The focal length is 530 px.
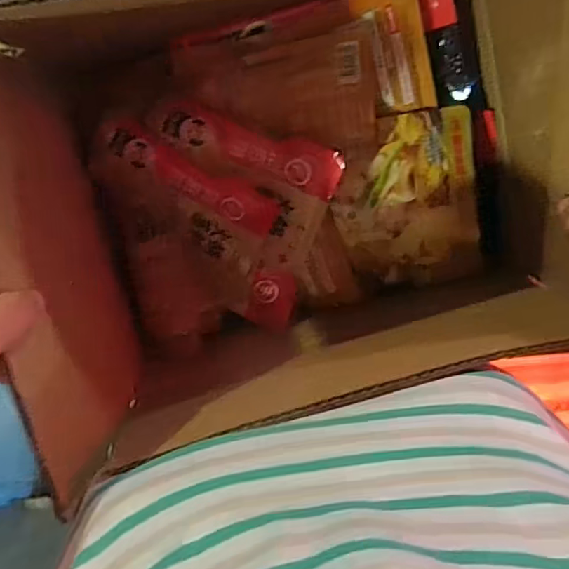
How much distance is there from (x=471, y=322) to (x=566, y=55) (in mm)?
198

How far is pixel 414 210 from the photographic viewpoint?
447 mm

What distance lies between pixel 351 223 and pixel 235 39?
0.602 feet

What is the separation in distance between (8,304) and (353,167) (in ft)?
0.942

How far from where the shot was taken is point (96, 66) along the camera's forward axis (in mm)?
425

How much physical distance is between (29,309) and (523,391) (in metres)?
0.274

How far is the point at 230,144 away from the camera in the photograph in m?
0.414

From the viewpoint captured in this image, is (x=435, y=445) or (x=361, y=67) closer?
(x=435, y=445)

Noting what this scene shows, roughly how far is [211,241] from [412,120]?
0.199 m

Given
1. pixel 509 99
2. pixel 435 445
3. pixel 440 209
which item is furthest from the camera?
pixel 440 209

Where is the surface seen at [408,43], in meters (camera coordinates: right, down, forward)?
(0.100, -0.195, 0.408)

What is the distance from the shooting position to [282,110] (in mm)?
425

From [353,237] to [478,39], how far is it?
7.60 inches

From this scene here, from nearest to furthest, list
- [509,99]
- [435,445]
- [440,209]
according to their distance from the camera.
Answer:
1. [435,445]
2. [509,99]
3. [440,209]

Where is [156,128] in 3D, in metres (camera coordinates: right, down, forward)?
(-0.106, -0.130, 0.422)

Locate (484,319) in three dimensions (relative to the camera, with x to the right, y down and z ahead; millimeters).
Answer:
(153, 25, 411)

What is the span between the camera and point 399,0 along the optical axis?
1.306ft

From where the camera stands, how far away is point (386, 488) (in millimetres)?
257

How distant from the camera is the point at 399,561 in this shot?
21.2 cm

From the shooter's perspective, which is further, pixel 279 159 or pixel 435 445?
pixel 279 159

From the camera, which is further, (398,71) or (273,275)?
(273,275)

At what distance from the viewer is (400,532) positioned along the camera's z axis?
0.752 feet

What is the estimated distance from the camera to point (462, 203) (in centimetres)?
44.0
